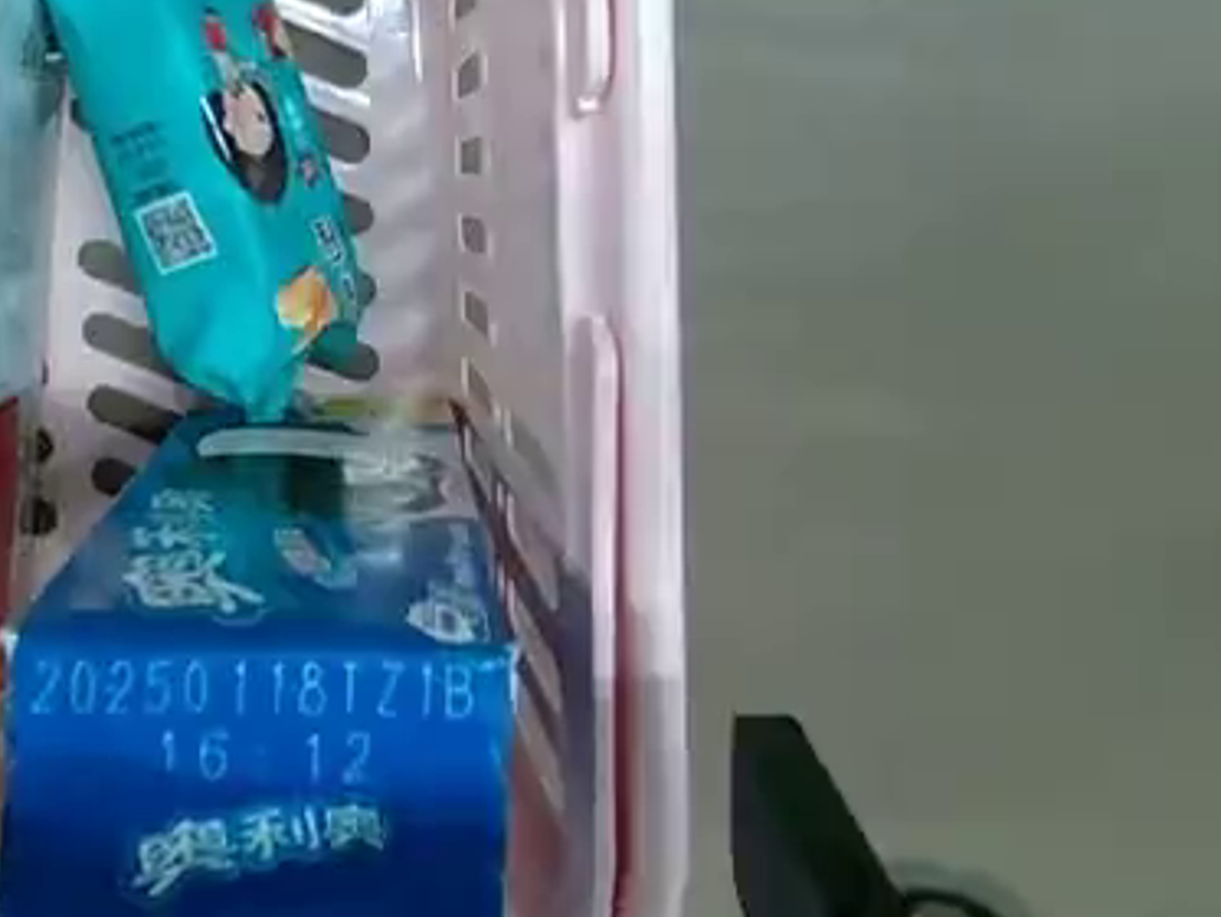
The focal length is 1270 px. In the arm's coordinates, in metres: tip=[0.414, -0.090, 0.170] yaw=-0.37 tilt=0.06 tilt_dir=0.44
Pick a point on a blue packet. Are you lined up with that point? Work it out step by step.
Blue packet: at (263, 695)
Where the gripper would land: (370, 728)
Offset right in the picture: about -0.012 m
Offset up in the picture: about 0.008 m
Picture right, in the arm's axes = (cos(yaw), sin(yaw)) = (cos(-0.37), sin(-0.37)) = (0.932, -0.362)
Picture up, in the arm's axes = (-sin(yaw), cos(yaw)) = (0.362, 0.932)
Move = offset right * picture right + offset up * picture up = -0.012 * (0.932, -0.362) + 0.008 * (0.362, 0.932) = (-0.008, 0.012) m
New position = tip + move = (0.414, -0.090) + (-0.008, 0.012) = (0.406, -0.078) m
Distance to move = sqrt((-0.008)^2 + 0.012^2) = 0.014 m
Lined up (within 0.02 m)? 0.014 < 0.02, so yes
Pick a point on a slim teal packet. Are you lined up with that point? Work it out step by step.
Slim teal packet: at (198, 122)
Where the gripper would land: (370, 728)
Offset right in the picture: about -0.036 m
Offset up in the picture: about 0.080 m
Picture right, in the arm's axes = (cos(yaw), sin(yaw)) = (cos(-0.37), sin(-0.37)) = (0.932, -0.362)
Picture up, in the arm's axes = (-sin(yaw), cos(yaw)) = (0.362, 0.932)
Move = offset right * picture right + offset up * picture up = -0.036 * (0.932, -0.362) + 0.080 * (0.362, 0.932) = (-0.005, 0.088) m
New position = tip + move = (0.414, -0.090) + (-0.005, 0.088) = (0.409, -0.002) m
Distance to move = sqrt((-0.005)^2 + 0.088^2) = 0.088 m
Lined up (within 0.02 m)? 0.088 >= 0.02, so no
